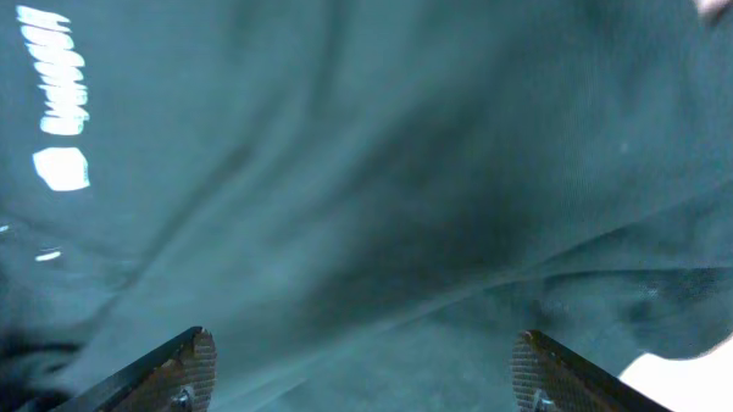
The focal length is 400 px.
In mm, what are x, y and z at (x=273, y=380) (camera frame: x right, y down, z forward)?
(-59, 112, 251)

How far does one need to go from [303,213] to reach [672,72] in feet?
0.593

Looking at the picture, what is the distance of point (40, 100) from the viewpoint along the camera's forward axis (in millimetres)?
217

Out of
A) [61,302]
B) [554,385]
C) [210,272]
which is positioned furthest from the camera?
[61,302]

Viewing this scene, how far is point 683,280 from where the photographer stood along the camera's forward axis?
194 millimetres

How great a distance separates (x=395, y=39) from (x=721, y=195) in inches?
6.46

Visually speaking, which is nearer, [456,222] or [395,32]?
[395,32]

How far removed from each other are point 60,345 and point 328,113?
10.02 inches

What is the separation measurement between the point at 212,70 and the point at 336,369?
0.185m

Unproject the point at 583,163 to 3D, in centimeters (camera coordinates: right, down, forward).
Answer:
(10.1, -2.0, 18.4)

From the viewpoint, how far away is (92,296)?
25.5 cm

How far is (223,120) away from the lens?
205 mm

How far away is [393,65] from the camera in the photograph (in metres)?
0.184

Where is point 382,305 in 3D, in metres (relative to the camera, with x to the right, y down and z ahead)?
(0.009, 0.056, 0.223)

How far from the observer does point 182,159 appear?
0.705ft

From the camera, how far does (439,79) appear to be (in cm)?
18.2

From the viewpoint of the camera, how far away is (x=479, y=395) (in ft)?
0.764

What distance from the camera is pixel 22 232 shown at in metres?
0.248

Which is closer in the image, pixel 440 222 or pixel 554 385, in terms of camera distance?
pixel 554 385

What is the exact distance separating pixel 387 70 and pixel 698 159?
145 millimetres

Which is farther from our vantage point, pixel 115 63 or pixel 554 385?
pixel 115 63

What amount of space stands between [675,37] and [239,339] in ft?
0.886

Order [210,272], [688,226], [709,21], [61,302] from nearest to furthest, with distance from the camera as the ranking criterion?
[709,21] → [688,226] → [210,272] → [61,302]
